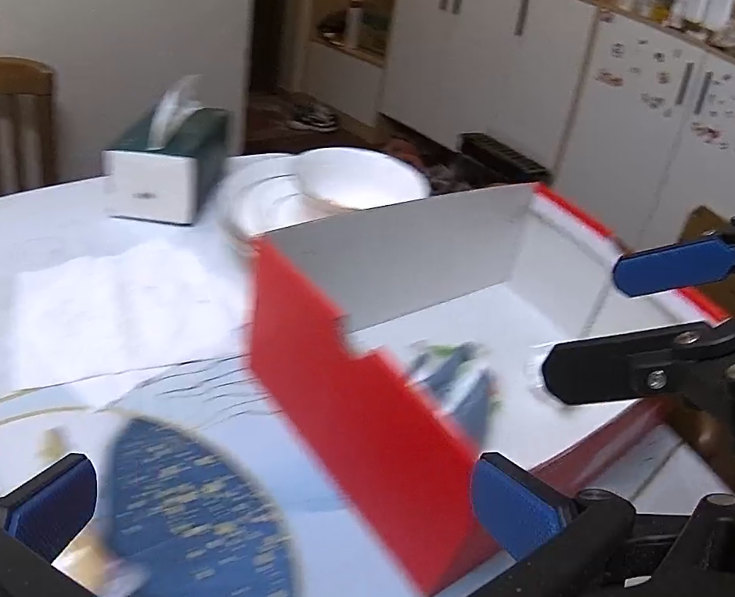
distance the spot at pixel (137, 375) and the spot at pixel (542, 226)
[inches] Use a full sentence.
The distance from the spot at pixel (137, 375) to the spot at pixel (542, 226) is 14.0in.
What's the 3D distance the spot at pixel (634, 383) to the spot at pixel (92, 34) (inches)? Use a full sentence.
The straight-line distance between the spot at pixel (634, 383) and the spot at pixel (92, 34) is 48.3in.
Give me the depth of the spot at pixel (383, 91). [inches] Use a full sentence.
From the lens, the spot at pixel (383, 91) is about 104.9in away.
How much is the distance from the spot at pixel (42, 422) to the spot at pixel (469, 172) (inches)? Use a full sentence.
Measured point to point, the spot at pixel (42, 422) and the spot at pixel (469, 172) are 86.1in apart.
Please report the distance between the lens and the spot at pixel (542, 226). [inches] Use a full sentence.
The spot at pixel (542, 226) is at a depth of 19.7in.
Please tell me whether the spot at pixel (634, 383) or the spot at pixel (92, 34) is farther from the camera. Use a full sentence.
Comparing the spot at pixel (92, 34) and the spot at pixel (634, 383), the more distant object is the spot at pixel (92, 34).
